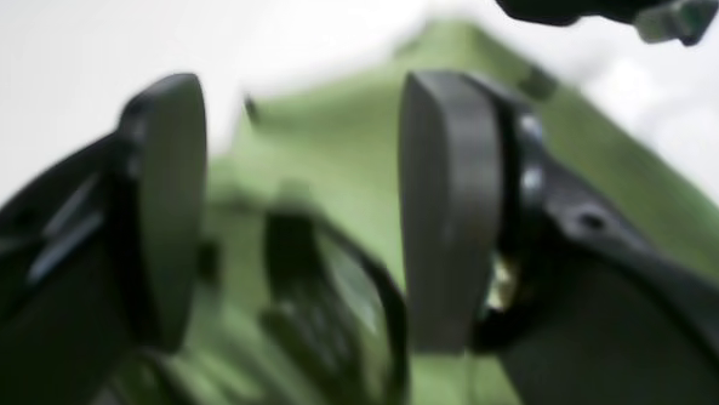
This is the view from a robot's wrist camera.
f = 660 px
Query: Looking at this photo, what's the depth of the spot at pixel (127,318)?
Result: Maybe 96 millimetres.
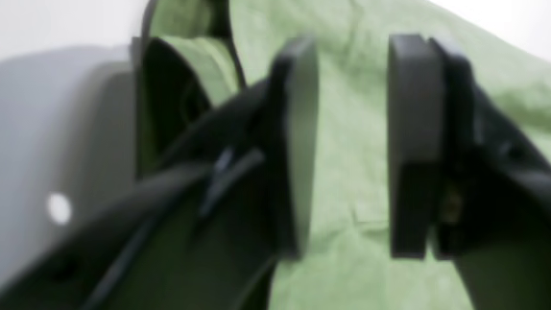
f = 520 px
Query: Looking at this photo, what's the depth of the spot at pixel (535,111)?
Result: Maybe 283 millimetres.
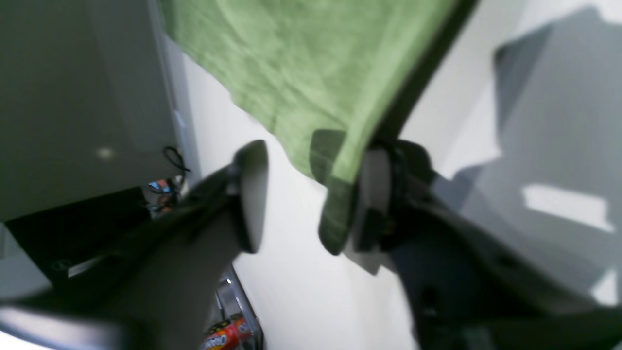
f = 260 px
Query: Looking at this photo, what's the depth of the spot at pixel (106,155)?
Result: Maybe 633 millimetres.
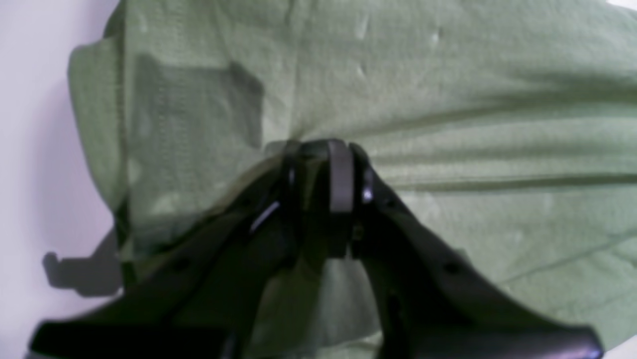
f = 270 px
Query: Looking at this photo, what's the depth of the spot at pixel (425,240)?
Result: Maybe 70 millimetres.
